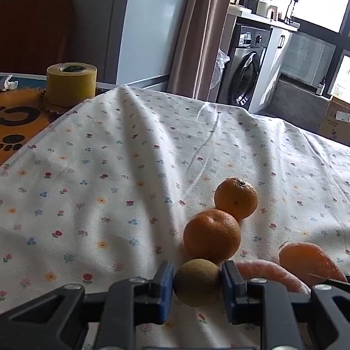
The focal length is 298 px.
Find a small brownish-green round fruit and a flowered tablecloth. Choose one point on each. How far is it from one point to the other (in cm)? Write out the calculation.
Small brownish-green round fruit: at (196, 282), depth: about 13.3 cm
Flowered tablecloth: at (106, 186), depth: about 26.6 cm
Gap across the image: about 9.7 cm
Depth gap = 26.6 - 13.3 = 13.3 cm
Total distance = sqrt(gap across the image^2 + depth gap^2) = sqrt(9.7^2 + 13.3^2) = 16.5 cm
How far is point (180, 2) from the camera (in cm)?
94.7
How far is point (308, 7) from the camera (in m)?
2.25
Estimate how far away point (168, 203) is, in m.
0.26
